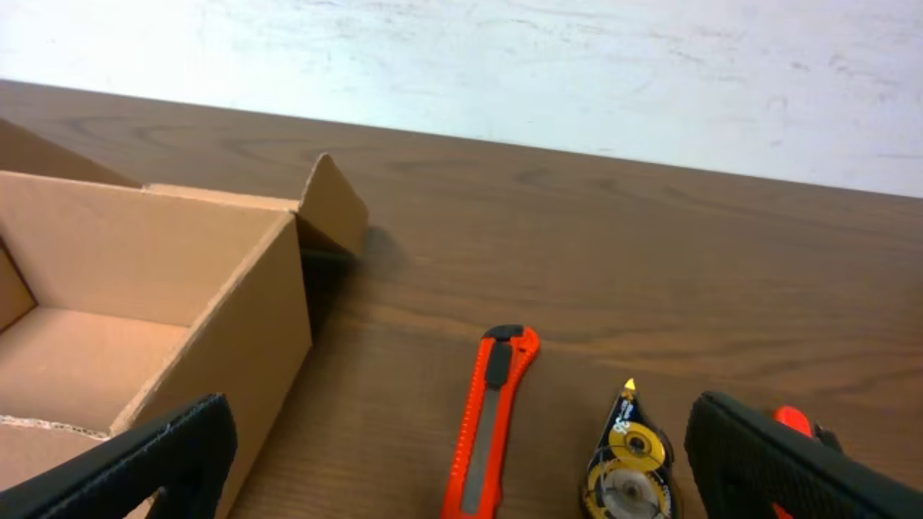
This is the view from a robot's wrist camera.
In 3D, how far are the fingertips from the red box cutter at <508, 352> (mm)? Roughly is fine. Number only. 203
